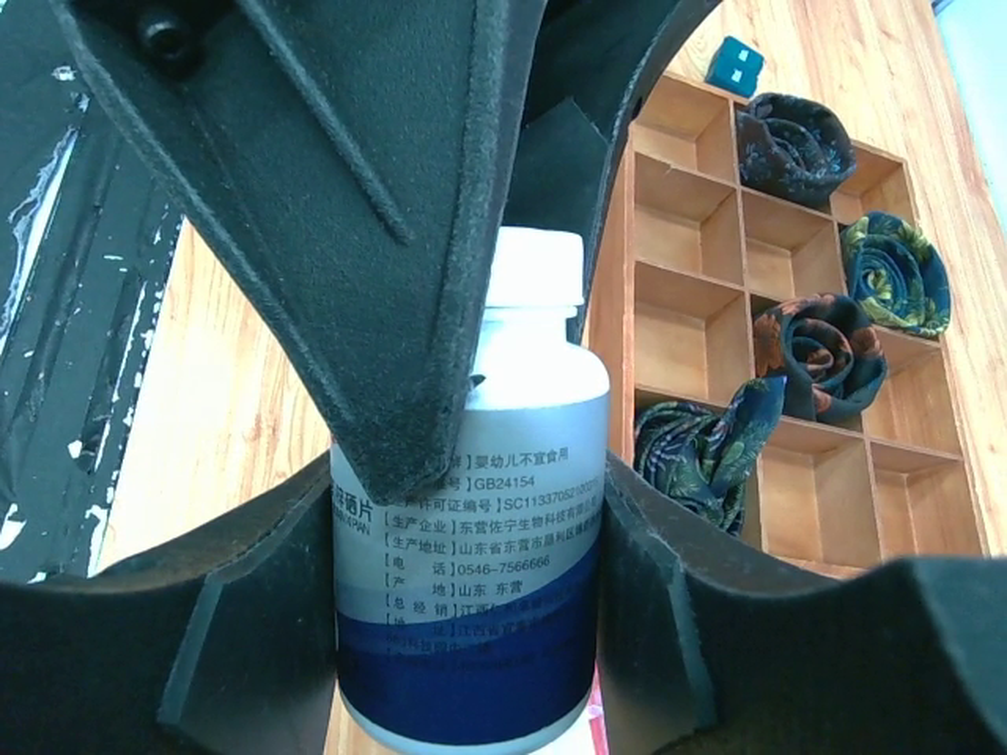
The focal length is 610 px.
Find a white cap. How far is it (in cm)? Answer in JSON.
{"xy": [537, 271], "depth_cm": 9.7}
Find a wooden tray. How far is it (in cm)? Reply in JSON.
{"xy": [700, 250], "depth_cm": 45.5}
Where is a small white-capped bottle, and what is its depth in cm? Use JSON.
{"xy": [466, 609], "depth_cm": 9.1}
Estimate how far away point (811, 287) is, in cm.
45.4
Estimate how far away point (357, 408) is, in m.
0.09
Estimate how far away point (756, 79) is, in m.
0.52
